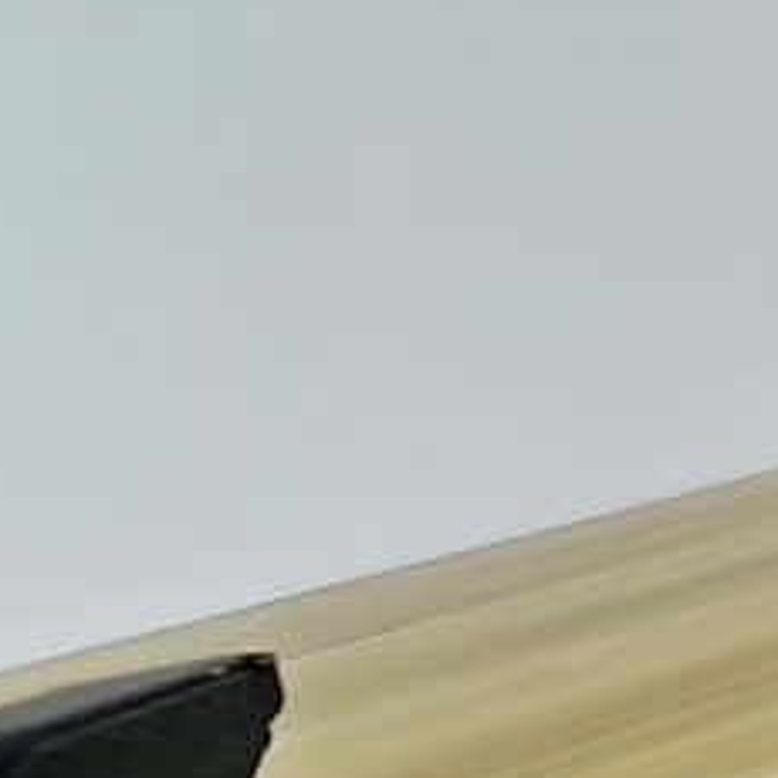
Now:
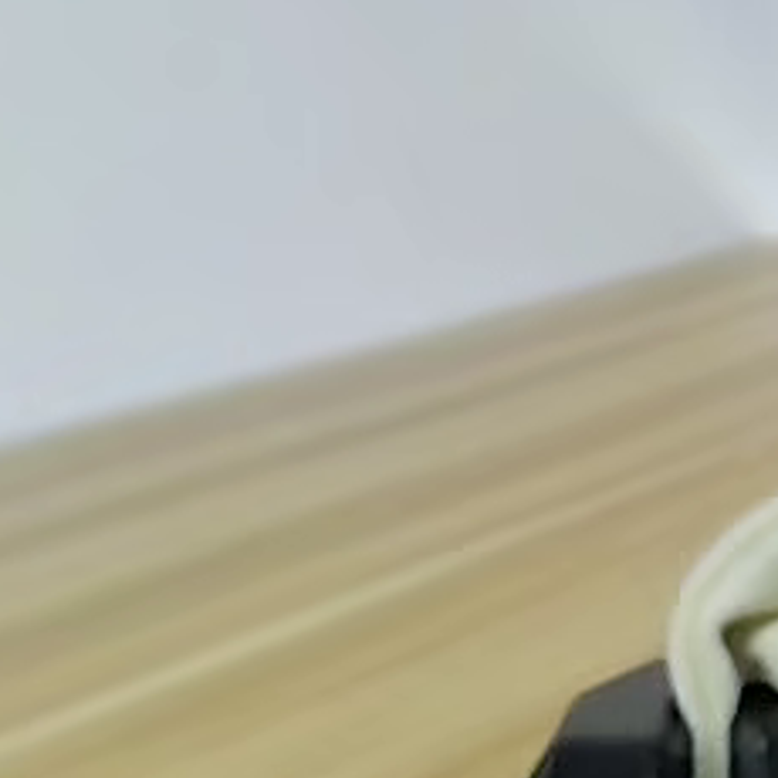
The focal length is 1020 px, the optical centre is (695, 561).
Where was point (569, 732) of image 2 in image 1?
on the gripper
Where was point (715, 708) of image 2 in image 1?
moved
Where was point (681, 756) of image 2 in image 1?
on the gripper
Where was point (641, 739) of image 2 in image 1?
on the gripper
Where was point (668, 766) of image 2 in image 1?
on the gripper
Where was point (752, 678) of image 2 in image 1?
moved
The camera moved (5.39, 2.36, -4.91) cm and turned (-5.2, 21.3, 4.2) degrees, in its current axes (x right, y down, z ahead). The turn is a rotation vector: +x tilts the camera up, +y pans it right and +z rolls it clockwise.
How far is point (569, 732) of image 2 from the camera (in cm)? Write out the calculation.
Match in image 1: it moves with the camera, so can't triangulate
Depth ≈ 7.5 cm
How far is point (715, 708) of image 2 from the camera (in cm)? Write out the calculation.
Match in image 1: it moved, so can't triangulate
Depth ≈ 7.7 cm
